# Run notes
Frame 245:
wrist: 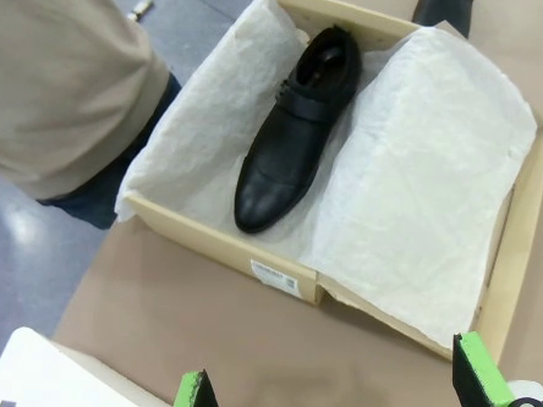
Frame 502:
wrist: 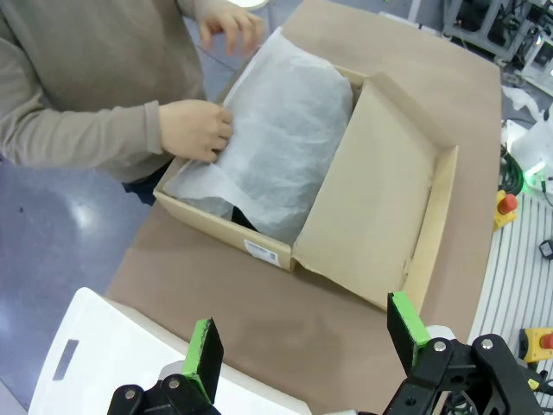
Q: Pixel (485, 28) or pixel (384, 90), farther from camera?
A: Pixel (485, 28)
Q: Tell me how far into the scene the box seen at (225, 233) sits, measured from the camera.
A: 433 mm
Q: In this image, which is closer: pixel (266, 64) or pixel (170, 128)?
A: Pixel (170, 128)
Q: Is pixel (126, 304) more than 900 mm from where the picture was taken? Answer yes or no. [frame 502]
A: No
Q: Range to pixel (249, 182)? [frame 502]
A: 436 mm
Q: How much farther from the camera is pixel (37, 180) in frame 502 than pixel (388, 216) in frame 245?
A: 1251 mm
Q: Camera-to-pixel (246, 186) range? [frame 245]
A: 510 mm
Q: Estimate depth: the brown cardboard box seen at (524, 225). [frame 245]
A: 468 mm
